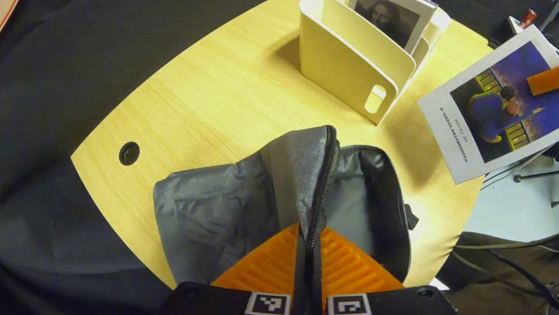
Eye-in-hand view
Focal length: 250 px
Q1. Please compare the point at (120, 84) and the point at (423, 214) and say which is nearer to the camera.
A1. point at (423, 214)

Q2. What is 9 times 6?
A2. 9 times 6 is 54.

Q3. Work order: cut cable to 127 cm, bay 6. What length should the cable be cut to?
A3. The cable should be cut to 127 cm.

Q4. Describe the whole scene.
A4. A grey bag lies open on a light wood-grain table, with a gripper's orange fingers at its edge. A cream-coloured holder at the top contains a picture of a woman, and a white-bordered bluish picture is at the right beside an orange object. Dark fabric covers the area to the left, and cables are visible at the lower right.

Q5. In this picture, how far from the camera is the point at (131, 261), in centimetres? Just the number.
A5. 62.1

Q6. What's the distance to the point located at (343, 58) from the camera position, in centimetres? Just the number.
A6. 37.7

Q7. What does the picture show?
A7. A gripper with orange fingers is at an open grey bag on a wooden table, near a cream-coloured holder and a white-bordered picture held by another orange-tipped tool.

Q8. Let me know the depth of the schoolbag located at (245, 202). [centimetres] Just the number.
A8. 38.8

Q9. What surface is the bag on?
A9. A light wooden table.

